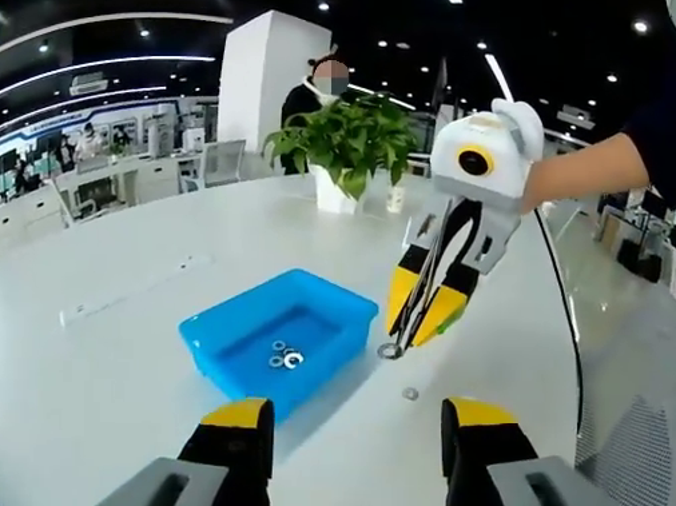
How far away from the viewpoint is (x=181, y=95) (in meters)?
4.463

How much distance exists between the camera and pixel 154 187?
209.3 centimetres

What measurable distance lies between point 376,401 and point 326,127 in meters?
0.601

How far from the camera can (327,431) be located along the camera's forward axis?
0.645 feet

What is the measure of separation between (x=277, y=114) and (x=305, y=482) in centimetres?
339.6

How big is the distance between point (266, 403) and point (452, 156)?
0.192 m

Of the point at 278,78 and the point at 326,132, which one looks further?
the point at 278,78

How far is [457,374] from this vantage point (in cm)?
26.0

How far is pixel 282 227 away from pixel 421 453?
546 mm

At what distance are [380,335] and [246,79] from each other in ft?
11.405

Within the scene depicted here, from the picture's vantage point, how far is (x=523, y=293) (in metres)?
0.433

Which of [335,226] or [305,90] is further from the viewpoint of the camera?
[305,90]

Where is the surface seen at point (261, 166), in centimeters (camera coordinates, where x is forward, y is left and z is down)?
(299.0, 86.4, -98.0)

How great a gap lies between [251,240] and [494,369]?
48.1cm

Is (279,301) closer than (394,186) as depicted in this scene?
Yes

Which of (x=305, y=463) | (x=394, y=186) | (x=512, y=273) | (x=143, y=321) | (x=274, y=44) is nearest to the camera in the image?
(x=305, y=463)

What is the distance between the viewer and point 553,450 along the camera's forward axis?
0.504 feet

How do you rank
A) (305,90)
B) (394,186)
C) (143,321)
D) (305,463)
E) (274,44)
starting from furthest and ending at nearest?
(274,44), (305,90), (394,186), (143,321), (305,463)

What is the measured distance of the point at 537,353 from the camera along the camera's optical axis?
0.934ft

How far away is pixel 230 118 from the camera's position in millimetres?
3103

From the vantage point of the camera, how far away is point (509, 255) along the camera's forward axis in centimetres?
60.3

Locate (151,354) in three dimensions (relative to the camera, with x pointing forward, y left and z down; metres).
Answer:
(0.246, 0.207, 0.106)

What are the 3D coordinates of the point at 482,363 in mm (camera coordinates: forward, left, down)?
(273, -165, 125)
